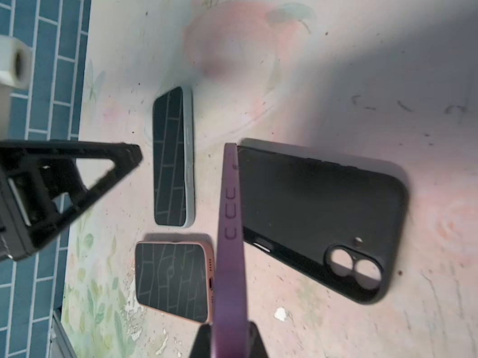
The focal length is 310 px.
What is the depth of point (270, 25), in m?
0.265
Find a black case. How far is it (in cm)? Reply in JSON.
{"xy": [312, 203], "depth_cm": 22.3}
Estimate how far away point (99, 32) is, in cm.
58.9
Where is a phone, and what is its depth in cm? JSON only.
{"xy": [173, 266], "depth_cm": 33.6}
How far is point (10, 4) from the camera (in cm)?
59.5
